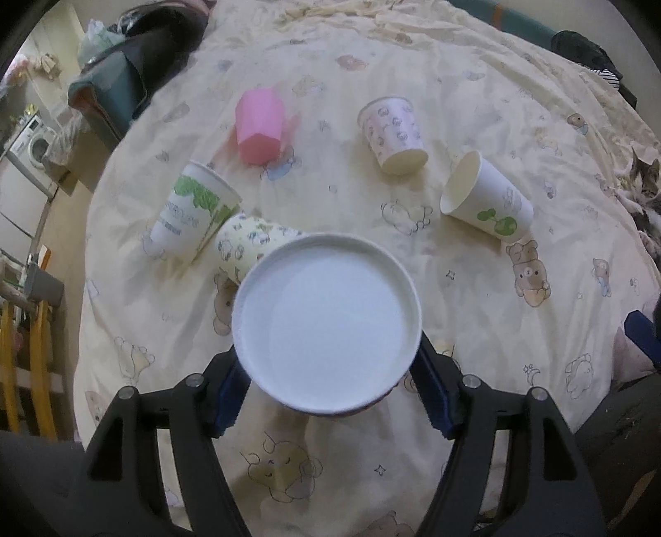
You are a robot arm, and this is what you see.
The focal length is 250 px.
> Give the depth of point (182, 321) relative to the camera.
8.1 inches
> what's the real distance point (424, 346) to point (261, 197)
8.8 inches
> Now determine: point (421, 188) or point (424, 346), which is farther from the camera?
Point (421, 188)
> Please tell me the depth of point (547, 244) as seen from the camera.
8.3 inches
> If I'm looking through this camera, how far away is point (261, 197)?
10.1 inches
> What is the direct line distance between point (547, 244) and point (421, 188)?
6.5 inches
